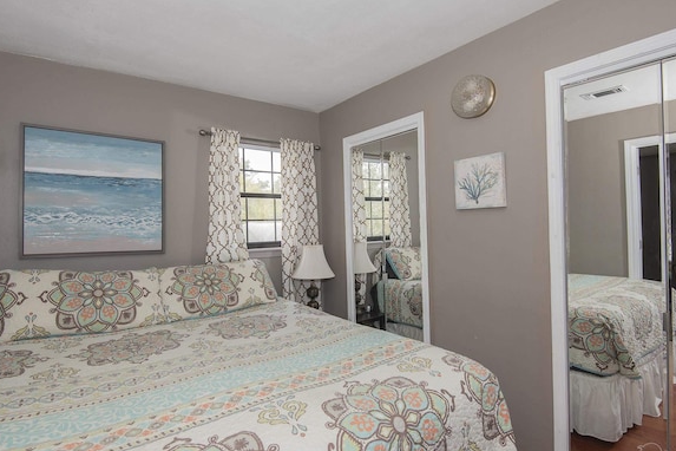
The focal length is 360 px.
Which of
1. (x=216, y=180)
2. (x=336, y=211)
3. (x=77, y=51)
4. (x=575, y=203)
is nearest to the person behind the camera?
(x=575, y=203)

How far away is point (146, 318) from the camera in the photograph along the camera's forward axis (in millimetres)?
2112

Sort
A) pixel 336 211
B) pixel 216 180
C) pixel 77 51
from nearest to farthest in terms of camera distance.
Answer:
pixel 77 51 < pixel 216 180 < pixel 336 211

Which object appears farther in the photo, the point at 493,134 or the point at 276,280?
the point at 276,280

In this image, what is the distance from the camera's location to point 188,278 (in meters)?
2.40

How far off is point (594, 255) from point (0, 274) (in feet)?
10.4

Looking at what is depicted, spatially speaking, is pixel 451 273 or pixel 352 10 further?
pixel 451 273

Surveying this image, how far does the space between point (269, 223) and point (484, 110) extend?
2.04m

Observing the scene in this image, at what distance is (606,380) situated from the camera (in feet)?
6.04

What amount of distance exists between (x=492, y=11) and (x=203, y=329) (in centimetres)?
238

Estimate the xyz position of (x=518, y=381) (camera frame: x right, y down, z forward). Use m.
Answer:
(1.03, 0.90, 2.09)

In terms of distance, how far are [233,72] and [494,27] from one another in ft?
5.83

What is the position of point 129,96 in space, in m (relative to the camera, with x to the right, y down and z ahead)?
(-1.56, -0.96, 2.63)

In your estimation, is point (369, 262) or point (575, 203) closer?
point (575, 203)

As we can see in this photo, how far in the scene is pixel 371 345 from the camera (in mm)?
1647

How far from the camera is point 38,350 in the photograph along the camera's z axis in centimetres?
168

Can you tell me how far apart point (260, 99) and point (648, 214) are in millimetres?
2833

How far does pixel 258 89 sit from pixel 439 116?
1492mm

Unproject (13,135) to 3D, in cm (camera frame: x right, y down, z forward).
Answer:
(-208, -58, 223)

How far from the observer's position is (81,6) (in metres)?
1.83

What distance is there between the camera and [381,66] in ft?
8.71

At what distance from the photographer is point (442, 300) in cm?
249

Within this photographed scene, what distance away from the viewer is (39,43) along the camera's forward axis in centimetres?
215
